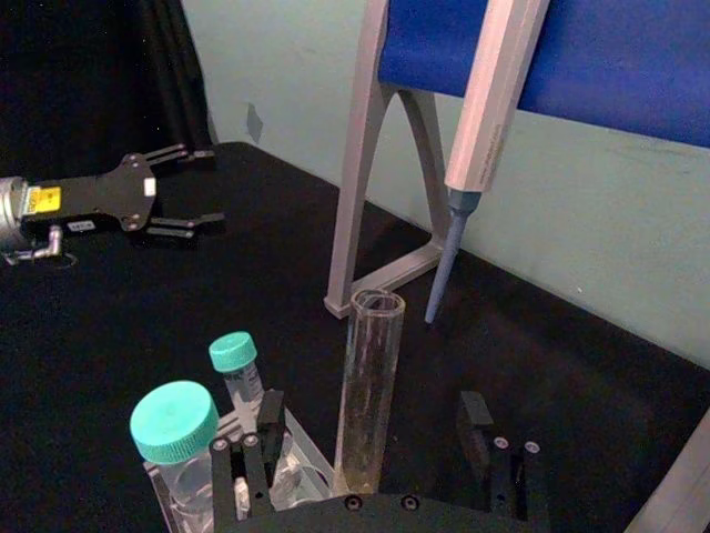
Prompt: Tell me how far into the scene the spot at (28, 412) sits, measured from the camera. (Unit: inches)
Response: about 13.3in

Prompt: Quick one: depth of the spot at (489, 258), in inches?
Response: about 18.6in

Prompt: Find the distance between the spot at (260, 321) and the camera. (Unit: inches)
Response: about 16.4in

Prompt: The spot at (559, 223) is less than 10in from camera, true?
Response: no

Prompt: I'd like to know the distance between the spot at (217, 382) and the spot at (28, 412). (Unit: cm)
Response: about 14.5cm

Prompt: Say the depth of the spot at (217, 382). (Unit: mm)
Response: about 355mm

